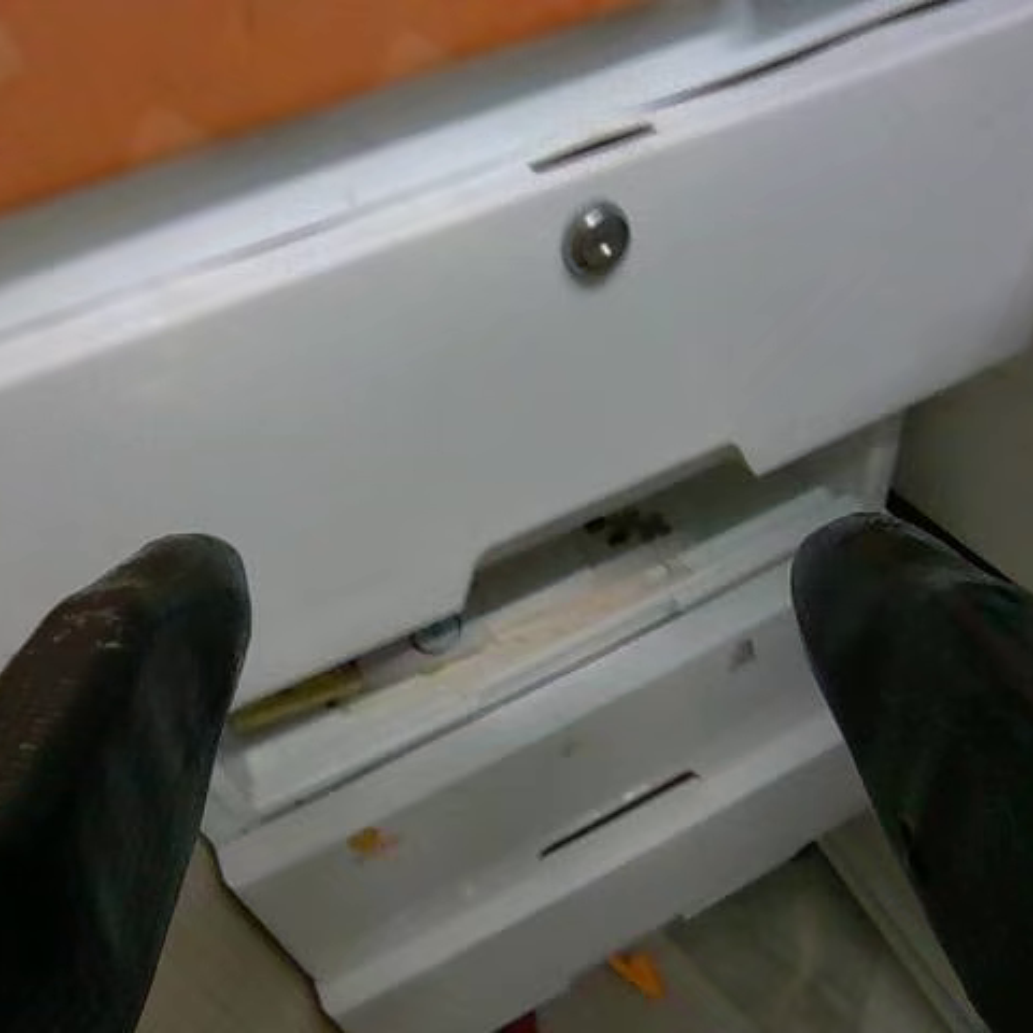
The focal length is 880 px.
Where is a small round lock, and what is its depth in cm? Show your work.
Pixel: (595, 239)
Opposite edges: (568, 268), (623, 213)
Size in pixels = √((623 − 568)² + (268 − 213)²) = 78 px
Real size ≈ 2.1 cm
Depth = focal length × real size ÷ size in pixels = 880 × 2.1 ÷ 78 = 23.7 cm
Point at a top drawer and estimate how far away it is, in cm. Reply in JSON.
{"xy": [427, 412], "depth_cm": 25.4}
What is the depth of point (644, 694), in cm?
46.6
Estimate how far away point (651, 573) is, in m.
0.485
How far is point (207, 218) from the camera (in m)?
0.215
